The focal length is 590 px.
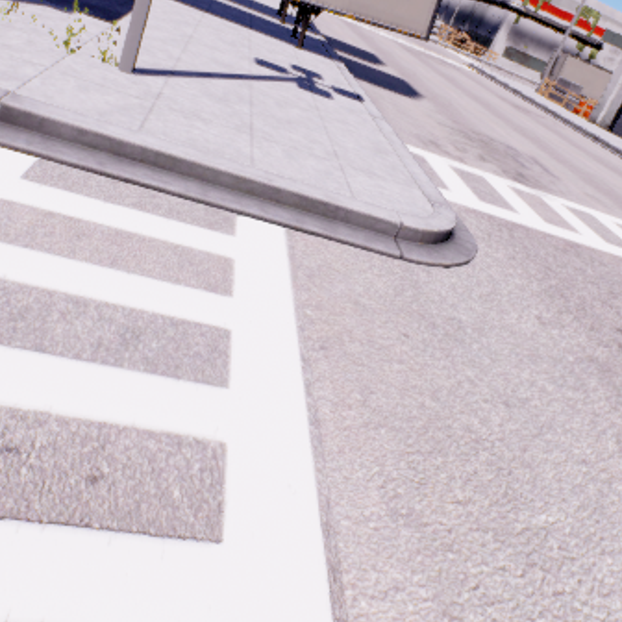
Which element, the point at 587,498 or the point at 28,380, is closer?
the point at 28,380

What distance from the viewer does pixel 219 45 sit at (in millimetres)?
11955

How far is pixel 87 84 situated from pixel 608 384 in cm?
664

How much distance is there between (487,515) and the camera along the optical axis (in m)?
3.79

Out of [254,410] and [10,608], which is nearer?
[10,608]

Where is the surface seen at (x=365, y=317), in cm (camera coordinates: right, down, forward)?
(49, 2, 524)

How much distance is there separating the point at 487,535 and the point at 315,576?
1166 millimetres

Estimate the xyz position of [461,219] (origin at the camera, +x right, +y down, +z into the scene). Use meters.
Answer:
(2.28, -1.41, 8.67)

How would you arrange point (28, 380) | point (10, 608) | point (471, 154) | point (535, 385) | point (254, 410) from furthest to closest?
1. point (471, 154)
2. point (535, 385)
3. point (254, 410)
4. point (28, 380)
5. point (10, 608)

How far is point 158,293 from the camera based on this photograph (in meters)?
4.48

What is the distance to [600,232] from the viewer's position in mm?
11262

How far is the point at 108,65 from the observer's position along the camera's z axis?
7854mm

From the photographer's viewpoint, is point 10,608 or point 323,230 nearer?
point 10,608

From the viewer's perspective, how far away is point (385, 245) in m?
6.58

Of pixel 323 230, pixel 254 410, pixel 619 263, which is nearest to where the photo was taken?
pixel 254 410

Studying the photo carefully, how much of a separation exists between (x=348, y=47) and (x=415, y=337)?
21.5 m

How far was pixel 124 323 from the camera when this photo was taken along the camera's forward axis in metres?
4.09

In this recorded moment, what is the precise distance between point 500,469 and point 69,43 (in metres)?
7.29

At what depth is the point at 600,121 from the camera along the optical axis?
3439cm

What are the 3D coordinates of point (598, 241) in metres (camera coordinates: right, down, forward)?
(5.37, -1.32, 10.57)

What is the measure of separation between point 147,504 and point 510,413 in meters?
2.91

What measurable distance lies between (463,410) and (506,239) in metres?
4.73

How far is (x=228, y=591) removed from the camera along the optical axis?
288cm
